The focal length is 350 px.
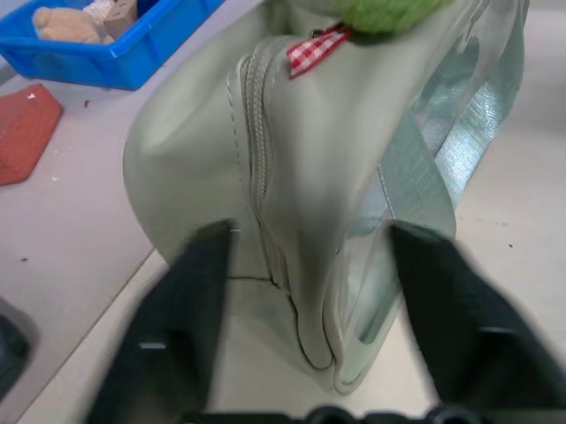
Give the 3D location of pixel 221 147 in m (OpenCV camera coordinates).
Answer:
(-0.019, -0.021, 0.109)

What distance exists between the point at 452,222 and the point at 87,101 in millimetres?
409

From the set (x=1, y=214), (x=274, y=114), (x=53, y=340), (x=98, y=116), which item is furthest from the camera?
(x=98, y=116)

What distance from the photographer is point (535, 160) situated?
0.826 feet

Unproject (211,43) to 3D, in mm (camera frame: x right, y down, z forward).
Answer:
(-27, -64, 129)

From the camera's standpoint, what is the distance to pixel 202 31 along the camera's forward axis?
455 millimetres

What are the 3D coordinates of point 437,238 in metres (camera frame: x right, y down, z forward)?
(0.041, 0.006, 0.092)

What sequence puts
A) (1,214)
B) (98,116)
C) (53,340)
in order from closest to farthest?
(53,340)
(1,214)
(98,116)

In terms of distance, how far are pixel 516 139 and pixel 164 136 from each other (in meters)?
0.268

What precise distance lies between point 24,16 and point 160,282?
58.1cm

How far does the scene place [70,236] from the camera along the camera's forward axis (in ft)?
0.926

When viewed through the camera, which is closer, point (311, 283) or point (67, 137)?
point (311, 283)

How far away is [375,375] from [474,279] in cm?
13.2

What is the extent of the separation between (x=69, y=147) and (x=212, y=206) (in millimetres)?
316

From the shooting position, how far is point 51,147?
36.3 centimetres

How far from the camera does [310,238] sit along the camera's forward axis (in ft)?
0.342

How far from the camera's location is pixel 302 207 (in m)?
0.101

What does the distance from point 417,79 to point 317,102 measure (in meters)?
0.035

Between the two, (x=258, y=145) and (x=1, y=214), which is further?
(x=1, y=214)

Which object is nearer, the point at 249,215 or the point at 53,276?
the point at 249,215

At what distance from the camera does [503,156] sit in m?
0.258

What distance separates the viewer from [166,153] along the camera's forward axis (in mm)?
112

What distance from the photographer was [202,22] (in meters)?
0.467
